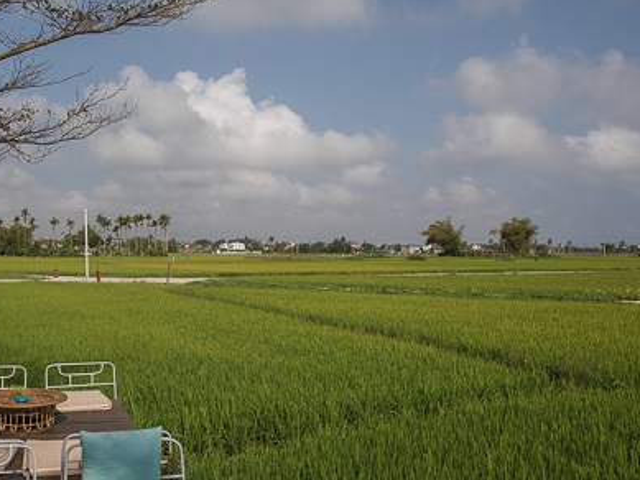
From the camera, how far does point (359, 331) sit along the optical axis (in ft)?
53.9

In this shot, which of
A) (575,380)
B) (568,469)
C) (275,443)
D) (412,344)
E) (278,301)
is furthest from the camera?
(278,301)

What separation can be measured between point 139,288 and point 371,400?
947 inches

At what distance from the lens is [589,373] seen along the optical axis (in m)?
10.9

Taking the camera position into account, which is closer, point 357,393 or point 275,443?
point 275,443

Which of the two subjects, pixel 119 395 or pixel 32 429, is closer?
pixel 32 429

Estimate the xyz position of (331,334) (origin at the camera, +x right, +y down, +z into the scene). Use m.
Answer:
(0.21, 1.90, 15.08)

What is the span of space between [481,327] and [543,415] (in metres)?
8.11

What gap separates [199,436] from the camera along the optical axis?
714 cm

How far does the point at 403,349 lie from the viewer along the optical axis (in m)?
12.7

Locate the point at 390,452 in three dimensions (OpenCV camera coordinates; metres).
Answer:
(0.58, 1.79, 6.37)

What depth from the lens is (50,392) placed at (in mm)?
6690

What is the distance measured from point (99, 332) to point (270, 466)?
9.50 meters

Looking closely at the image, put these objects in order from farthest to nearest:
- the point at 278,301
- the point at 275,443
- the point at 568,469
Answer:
the point at 278,301 > the point at 275,443 > the point at 568,469

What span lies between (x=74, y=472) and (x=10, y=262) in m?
64.5

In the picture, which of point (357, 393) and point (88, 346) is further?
point (88, 346)

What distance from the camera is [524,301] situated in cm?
2497

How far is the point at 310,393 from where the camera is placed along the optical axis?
876 cm

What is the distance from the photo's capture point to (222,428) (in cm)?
742

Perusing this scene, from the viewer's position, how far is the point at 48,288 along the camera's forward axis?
30432 millimetres

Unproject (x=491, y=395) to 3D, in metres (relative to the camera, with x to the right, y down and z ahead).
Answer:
(2.12, 1.94, 9.60)

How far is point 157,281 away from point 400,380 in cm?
3027

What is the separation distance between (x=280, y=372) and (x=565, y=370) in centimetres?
426
